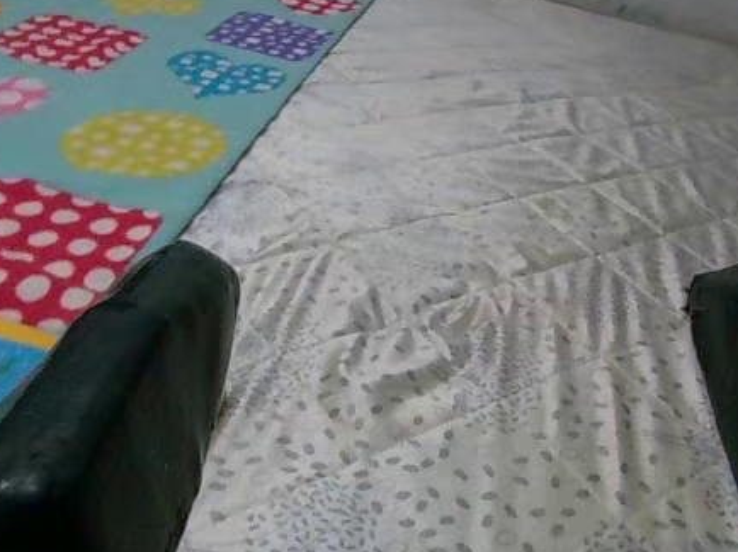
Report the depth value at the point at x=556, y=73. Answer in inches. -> 38 inches
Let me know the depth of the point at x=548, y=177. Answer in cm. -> 69 centimetres
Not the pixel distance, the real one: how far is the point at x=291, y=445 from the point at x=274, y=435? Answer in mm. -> 11 millimetres
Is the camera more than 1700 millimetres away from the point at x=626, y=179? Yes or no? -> no
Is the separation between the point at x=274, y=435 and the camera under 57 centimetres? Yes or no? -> yes
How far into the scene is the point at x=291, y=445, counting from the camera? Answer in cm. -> 38 centimetres
